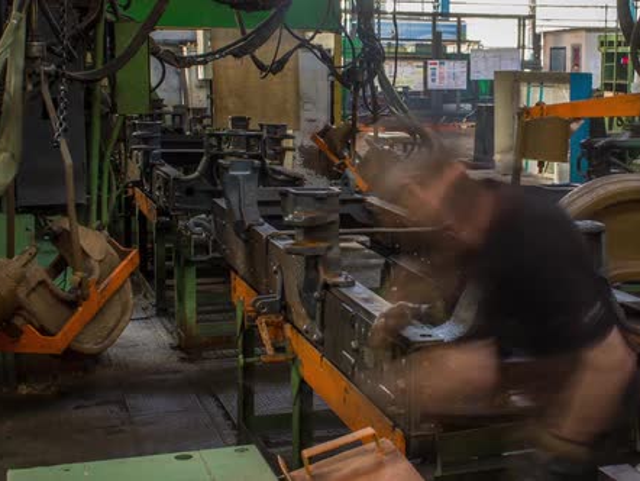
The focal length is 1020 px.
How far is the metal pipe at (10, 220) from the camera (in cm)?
390.0
